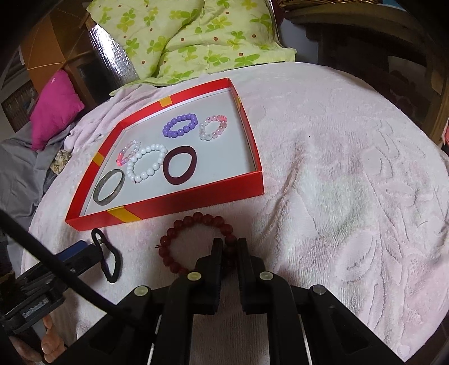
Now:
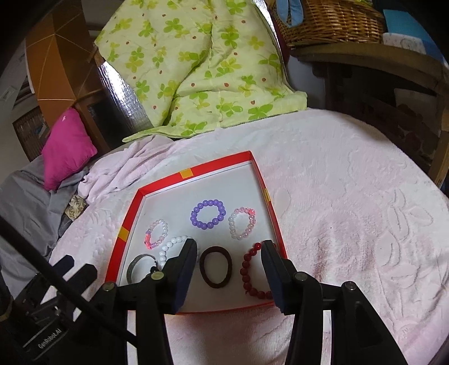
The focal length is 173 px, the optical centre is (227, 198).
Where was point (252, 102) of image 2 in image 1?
[240, 54]
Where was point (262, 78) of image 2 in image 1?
[252, 35]
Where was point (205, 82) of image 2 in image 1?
[194, 37]
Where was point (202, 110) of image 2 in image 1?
[190, 61]
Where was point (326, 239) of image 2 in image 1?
[304, 142]
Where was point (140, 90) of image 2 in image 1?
[130, 47]
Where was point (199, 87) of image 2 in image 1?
[188, 42]
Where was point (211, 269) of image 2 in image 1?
[174, 166]
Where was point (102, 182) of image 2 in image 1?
[86, 131]
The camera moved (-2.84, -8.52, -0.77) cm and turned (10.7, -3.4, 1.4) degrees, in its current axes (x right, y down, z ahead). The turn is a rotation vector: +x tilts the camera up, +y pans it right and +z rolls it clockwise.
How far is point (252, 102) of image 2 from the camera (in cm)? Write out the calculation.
Match in image 1: (240, 54)
Lens distortion: too large to triangulate
Depth ≈ 60.8 cm
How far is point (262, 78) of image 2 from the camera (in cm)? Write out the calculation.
Match in image 1: (252, 35)
Lens distortion: too large to triangulate
Depth ≈ 61.7 cm
